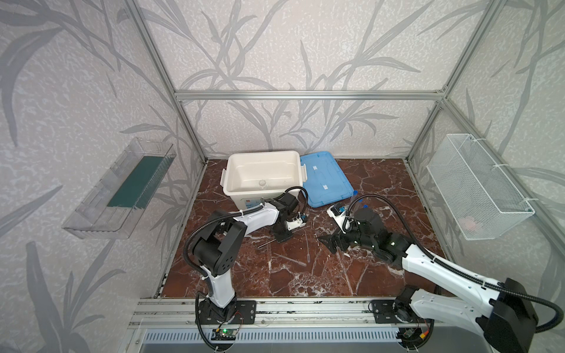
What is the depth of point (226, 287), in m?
0.60
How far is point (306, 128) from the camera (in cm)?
113.2
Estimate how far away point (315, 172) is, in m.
1.17
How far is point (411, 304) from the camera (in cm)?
62.7
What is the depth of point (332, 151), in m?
1.25
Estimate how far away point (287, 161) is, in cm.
103.3
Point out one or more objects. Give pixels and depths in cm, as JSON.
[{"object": "clear plastic pipette", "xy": [308, 258], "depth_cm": 87.4}]
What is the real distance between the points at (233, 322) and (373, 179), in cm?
89.5
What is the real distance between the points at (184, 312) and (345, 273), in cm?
59.9
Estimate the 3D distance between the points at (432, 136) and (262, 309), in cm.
109.8
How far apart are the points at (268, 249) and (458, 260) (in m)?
0.81
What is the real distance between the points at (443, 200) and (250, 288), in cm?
80.0
